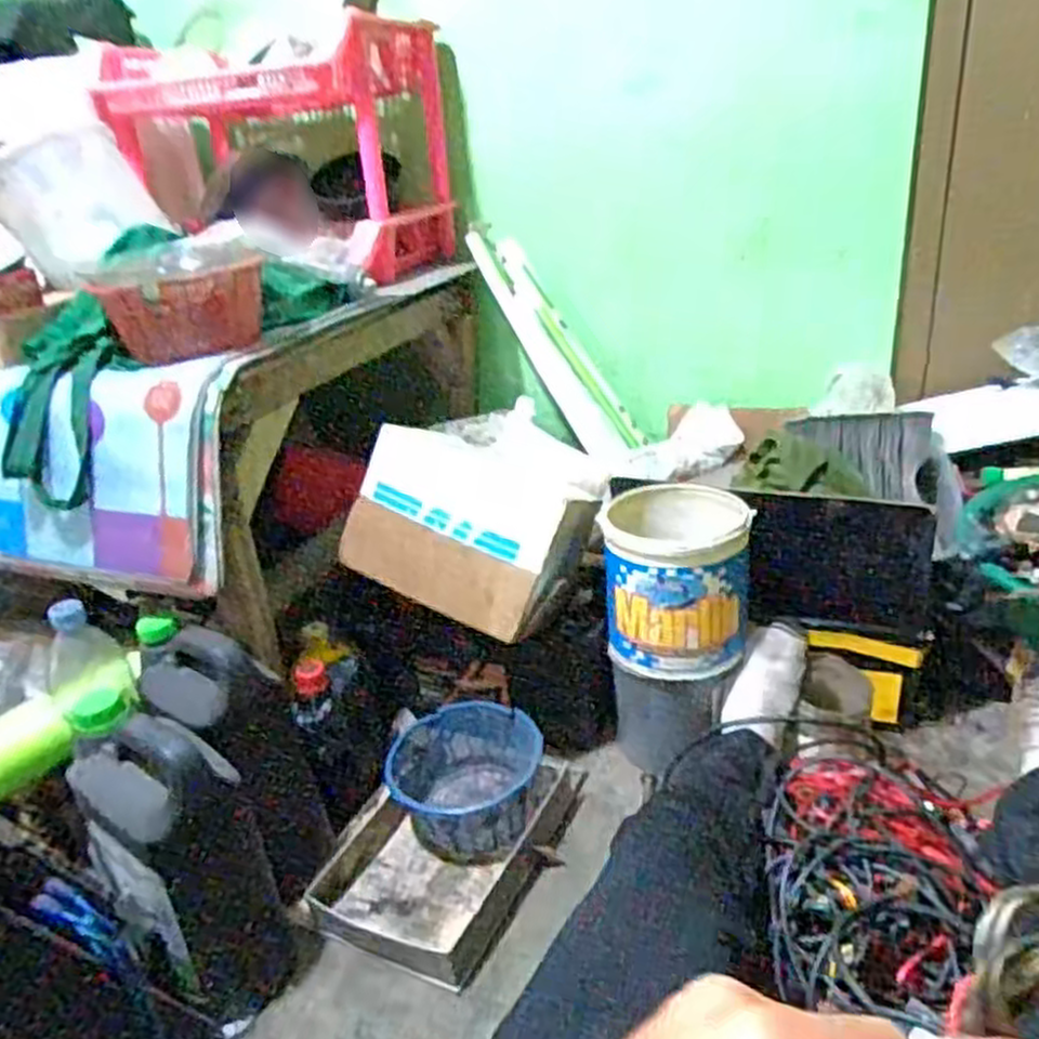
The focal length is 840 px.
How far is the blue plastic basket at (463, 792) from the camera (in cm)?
107.5
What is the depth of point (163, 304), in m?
0.91
